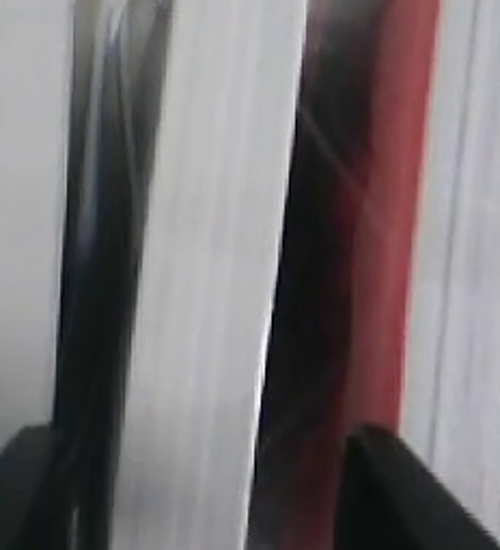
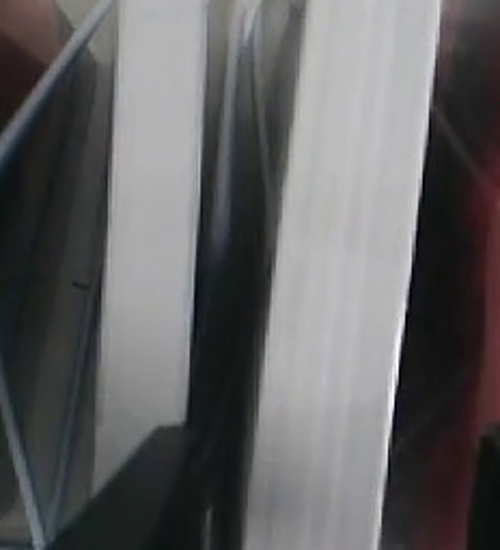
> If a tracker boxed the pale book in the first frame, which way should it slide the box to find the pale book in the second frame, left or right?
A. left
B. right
B.
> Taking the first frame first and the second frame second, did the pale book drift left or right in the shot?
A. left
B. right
B.
